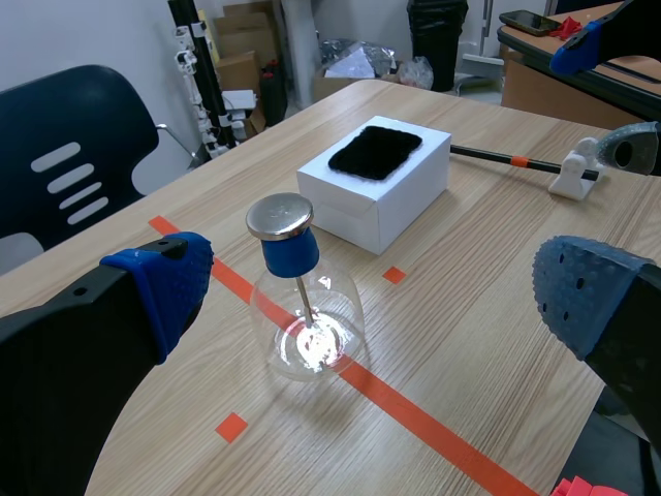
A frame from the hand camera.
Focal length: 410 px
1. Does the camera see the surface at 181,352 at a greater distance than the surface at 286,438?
Yes
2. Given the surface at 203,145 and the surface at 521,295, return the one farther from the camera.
The surface at 203,145
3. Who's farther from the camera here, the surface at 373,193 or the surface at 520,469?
The surface at 373,193
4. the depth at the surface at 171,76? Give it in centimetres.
182.9cm
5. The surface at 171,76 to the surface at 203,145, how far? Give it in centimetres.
33.8cm
